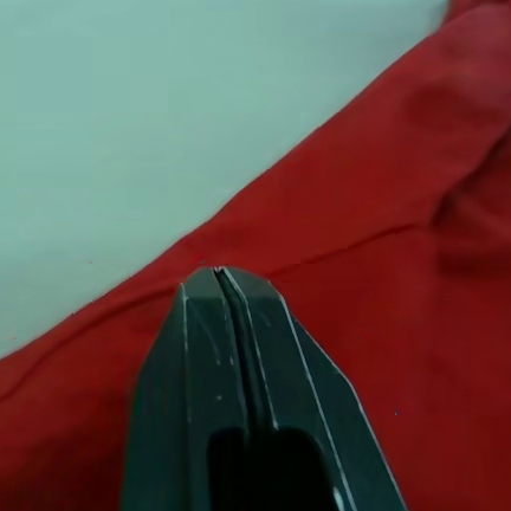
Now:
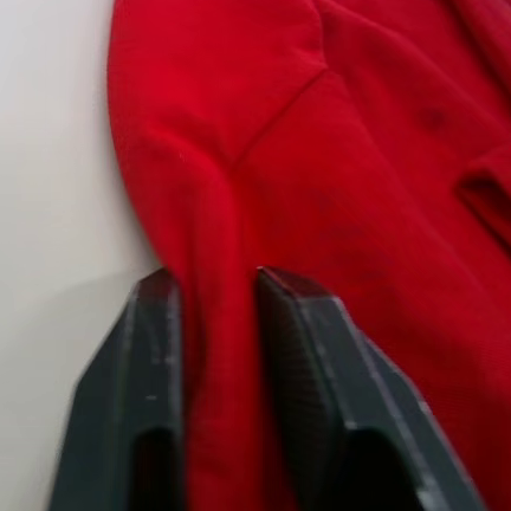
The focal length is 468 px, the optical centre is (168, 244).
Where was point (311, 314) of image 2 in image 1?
moved
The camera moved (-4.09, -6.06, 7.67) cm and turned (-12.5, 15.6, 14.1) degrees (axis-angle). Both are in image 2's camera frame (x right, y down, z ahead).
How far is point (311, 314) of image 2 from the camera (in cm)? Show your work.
Same point in image 1: it moved, so can't triangulate
Depth by eye ≈ 7.0 cm
